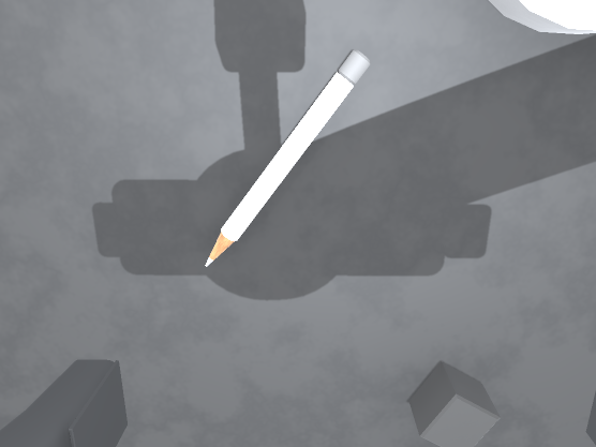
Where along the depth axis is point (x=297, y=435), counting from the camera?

9.8 in

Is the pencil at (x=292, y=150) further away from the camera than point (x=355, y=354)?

no

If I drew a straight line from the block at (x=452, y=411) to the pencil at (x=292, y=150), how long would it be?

5.4 in

